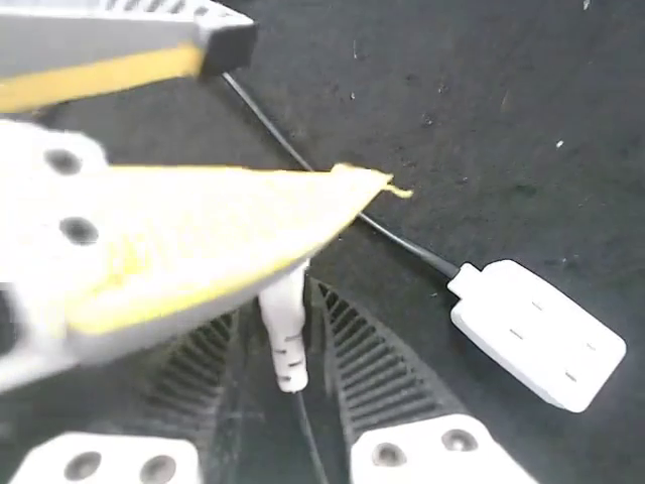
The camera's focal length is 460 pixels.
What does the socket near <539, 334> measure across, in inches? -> 1.2 in
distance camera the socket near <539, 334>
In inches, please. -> 5.9 in
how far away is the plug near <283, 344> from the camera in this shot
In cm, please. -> 11.7 cm
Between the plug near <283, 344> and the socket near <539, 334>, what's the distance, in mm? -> 86 mm
